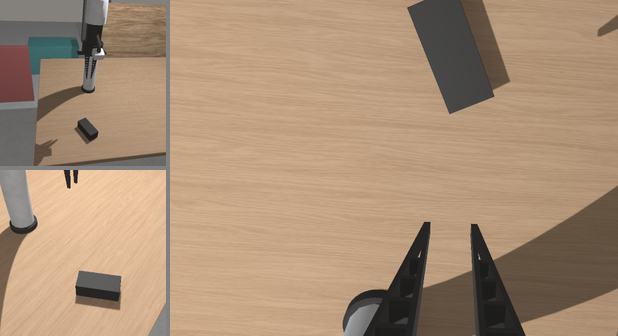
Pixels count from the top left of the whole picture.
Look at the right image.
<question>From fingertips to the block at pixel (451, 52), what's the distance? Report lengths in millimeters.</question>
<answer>246</answer>
